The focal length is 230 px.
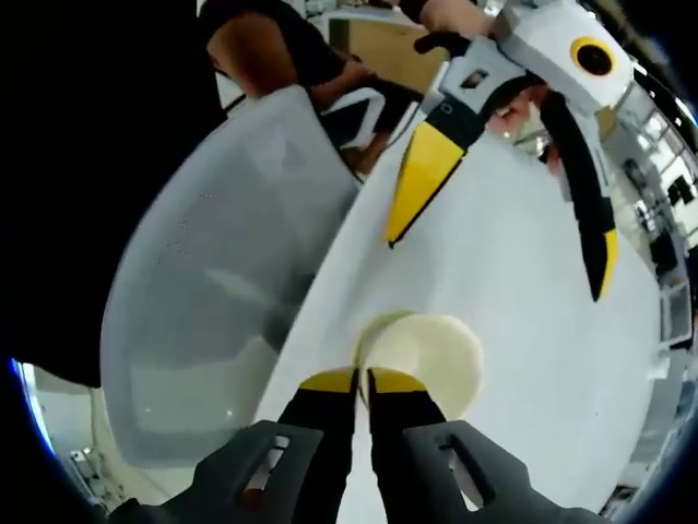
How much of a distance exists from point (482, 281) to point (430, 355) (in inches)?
7.25

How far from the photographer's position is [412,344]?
0.129 m

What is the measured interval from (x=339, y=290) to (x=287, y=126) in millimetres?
190

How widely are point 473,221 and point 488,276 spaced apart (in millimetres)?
83

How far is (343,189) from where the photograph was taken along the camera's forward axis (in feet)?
1.022

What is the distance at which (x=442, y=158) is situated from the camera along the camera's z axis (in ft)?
0.246

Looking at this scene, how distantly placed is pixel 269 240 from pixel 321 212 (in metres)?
0.082

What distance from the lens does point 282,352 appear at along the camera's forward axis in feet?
0.783

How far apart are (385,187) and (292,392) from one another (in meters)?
0.288

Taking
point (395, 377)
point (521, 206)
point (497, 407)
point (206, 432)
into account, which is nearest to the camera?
point (395, 377)

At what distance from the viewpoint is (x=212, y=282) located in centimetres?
20.2

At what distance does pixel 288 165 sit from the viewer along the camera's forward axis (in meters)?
0.230

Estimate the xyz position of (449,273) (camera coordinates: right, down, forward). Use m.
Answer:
(0.123, 0.014, 0.266)

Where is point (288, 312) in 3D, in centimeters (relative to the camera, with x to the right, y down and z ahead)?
(-7.7, 6.5, 28.6)

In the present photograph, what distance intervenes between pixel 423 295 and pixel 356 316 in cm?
8.1

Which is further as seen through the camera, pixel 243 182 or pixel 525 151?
pixel 525 151

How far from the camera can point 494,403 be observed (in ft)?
0.676

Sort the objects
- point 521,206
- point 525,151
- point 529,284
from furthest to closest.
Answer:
1. point 525,151
2. point 521,206
3. point 529,284

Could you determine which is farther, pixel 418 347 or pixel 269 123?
pixel 269 123

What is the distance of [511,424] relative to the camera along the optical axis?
191mm

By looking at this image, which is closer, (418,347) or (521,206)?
(418,347)

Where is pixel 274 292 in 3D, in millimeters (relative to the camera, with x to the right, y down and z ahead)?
(-89, 35, 265)

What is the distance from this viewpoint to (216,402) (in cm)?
19.7
